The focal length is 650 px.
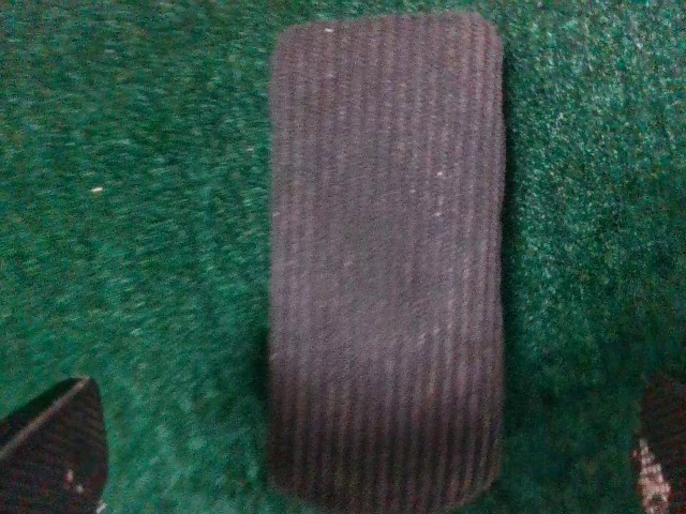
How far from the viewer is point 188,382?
18.0 cm

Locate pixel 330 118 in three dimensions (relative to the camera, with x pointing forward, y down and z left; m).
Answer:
(0.152, -0.031, 0.003)

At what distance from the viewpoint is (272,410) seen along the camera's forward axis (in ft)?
0.52

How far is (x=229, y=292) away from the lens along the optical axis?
17.8 centimetres

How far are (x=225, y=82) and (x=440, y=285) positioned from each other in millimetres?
78

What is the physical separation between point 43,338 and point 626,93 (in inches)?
6.70

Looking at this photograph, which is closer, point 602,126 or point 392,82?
point 392,82

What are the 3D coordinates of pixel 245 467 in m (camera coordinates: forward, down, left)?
(0.181, 0.059, 0.026)

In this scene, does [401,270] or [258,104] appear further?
[258,104]

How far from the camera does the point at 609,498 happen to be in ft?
0.59

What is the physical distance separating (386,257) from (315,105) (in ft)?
0.13

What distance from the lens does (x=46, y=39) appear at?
0.18 meters

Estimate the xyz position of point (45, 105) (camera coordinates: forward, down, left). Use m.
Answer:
(0.176, -0.040, 0.079)

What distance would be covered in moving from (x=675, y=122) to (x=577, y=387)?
7.5 centimetres

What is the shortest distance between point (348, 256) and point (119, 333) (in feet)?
0.23

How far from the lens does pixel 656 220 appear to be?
0.18 metres

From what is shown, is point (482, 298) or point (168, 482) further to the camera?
point (168, 482)

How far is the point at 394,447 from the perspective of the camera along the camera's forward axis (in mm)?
154

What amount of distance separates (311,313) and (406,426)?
3.5cm

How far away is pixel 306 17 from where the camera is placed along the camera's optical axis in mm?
172

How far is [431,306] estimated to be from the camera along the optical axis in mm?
153
